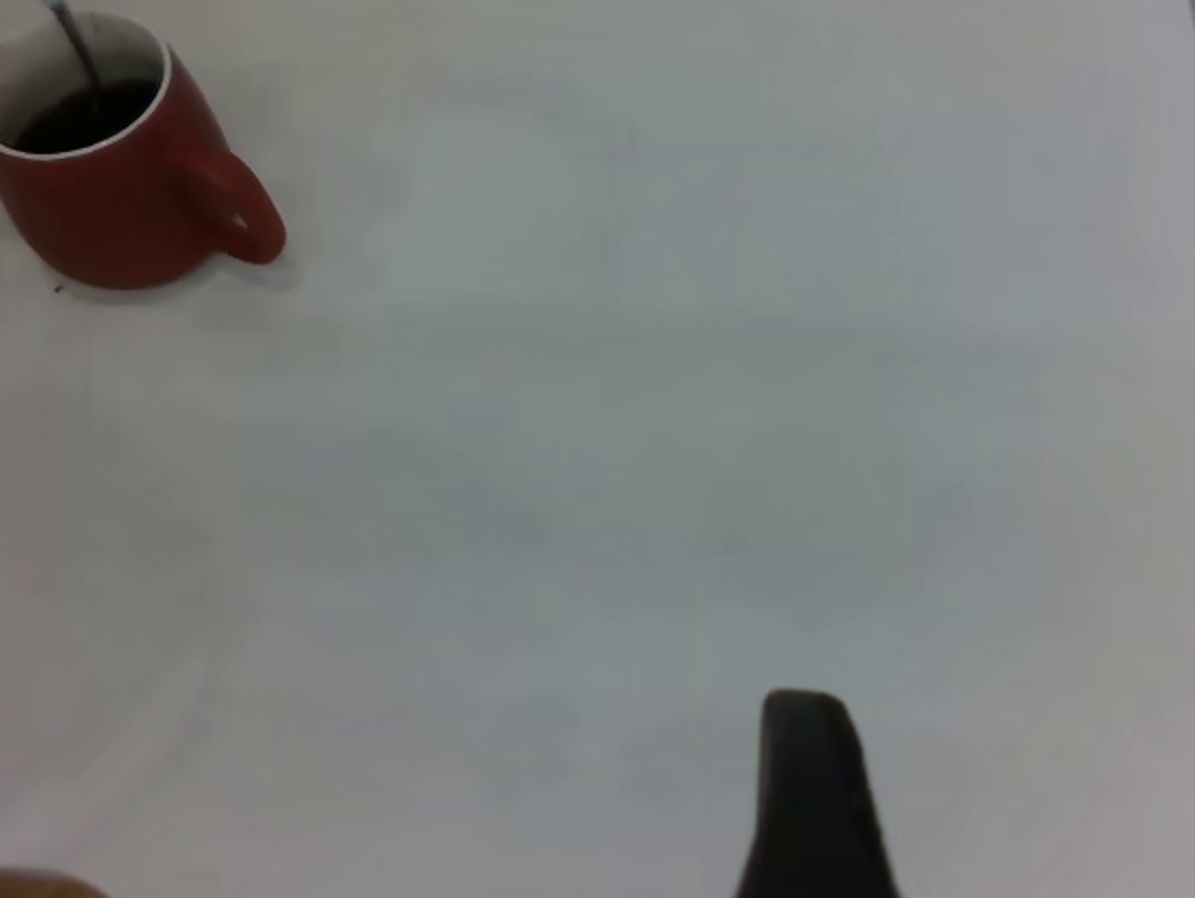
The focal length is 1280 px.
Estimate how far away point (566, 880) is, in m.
0.455
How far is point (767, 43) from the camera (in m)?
0.649
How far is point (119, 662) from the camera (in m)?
0.494
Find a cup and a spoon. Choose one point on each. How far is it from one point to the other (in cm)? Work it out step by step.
Cup: pixel (104, 174), depth ≈ 51.1 cm
Spoon: pixel (68, 36), depth ≈ 55.0 cm
Gap across the image ≈ 7.2 cm
Depth gap = 55.0 - 51.1 = 3.9 cm
Total distance = sqrt(gap across the image^2 + depth gap^2) = sqrt(7.2^2 + 3.9^2) = 8.2 cm
